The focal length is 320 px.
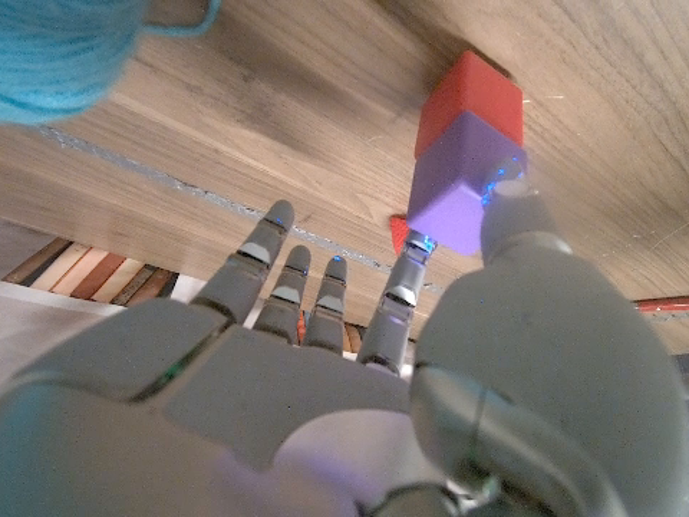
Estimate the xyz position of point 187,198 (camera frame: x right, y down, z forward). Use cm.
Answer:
(-15.7, -5.5, 33.7)

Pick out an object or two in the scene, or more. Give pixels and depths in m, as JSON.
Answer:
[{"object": "purple block", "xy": [465, 170], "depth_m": 0.121}, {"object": "red block", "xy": [471, 98], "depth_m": 0.138}, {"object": "teal yarn", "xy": [25, 52], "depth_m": 0.111}]

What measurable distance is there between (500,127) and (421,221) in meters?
0.051

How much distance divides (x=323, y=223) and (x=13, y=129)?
0.858ft

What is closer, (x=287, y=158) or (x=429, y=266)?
(x=287, y=158)

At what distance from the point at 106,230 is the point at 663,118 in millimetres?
550

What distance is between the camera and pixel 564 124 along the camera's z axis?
19.4 centimetres

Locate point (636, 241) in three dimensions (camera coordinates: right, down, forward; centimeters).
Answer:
(27.2, -1.4, 28.2)

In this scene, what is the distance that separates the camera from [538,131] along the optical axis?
0.663 ft

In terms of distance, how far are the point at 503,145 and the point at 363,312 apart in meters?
0.459

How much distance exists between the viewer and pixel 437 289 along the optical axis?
440 millimetres

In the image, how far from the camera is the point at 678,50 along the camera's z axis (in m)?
0.151

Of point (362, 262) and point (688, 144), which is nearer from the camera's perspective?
point (688, 144)

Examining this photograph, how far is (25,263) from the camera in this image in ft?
1.473

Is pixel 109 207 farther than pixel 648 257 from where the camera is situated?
Yes

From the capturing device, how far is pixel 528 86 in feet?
0.588

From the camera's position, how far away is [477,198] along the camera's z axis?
122 mm

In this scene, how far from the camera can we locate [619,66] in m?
0.161
